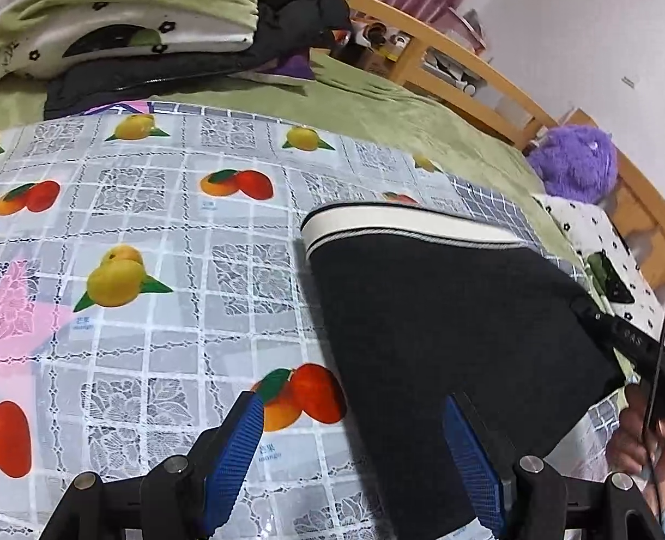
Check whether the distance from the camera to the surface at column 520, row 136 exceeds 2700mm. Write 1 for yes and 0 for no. 0
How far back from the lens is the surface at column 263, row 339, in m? About 0.261m.
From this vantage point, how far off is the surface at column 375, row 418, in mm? About 217mm.
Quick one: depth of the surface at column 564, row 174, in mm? About 1057mm.
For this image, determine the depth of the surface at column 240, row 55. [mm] About 497mm.
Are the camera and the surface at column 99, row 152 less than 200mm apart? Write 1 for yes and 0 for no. 0
